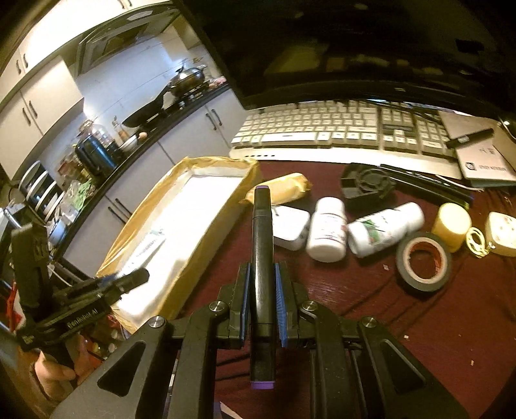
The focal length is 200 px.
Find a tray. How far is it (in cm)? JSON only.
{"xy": [223, 209], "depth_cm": 23.1}
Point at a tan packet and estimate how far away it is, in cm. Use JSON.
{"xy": [284, 187], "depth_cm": 21.2}
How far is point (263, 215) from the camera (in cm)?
13.9
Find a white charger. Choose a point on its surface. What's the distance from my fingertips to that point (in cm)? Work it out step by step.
Where the fingertips would meet: at (260, 273), depth ≈ 12.9 cm
White charger: at (289, 227), depth ≈ 19.7 cm
Ahead = object depth - fingertip depth = 19.7 - 12.9 = 6.8 cm
Right of the fingertips ≈ 2.9 cm
Down from the fingertips ≈ -2.7 cm
Straight-line distance = √(ahead² + right² + down²) = √(6.8² + 2.9² + (-2.7)²) = 7.9 cm
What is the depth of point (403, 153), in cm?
21.8
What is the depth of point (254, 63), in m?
0.310
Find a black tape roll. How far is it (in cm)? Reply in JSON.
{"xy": [422, 261], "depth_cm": 13.7}
